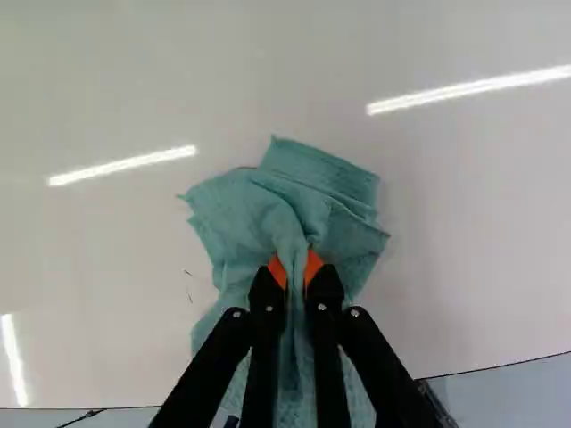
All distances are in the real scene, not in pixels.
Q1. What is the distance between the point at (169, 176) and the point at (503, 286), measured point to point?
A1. 34.0 centimetres

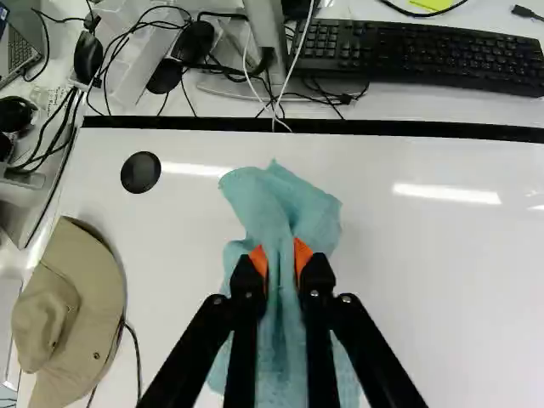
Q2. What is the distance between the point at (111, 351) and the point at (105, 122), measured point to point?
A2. 45.9 centimetres

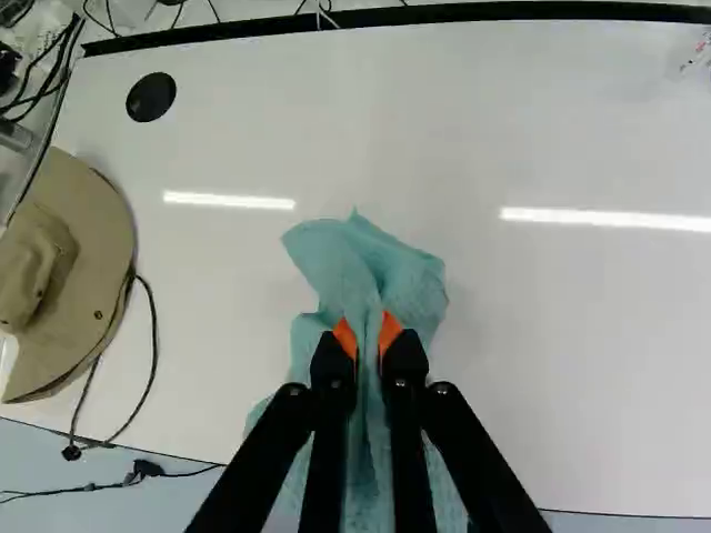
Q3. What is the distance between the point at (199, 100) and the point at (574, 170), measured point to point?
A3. 52.4 centimetres

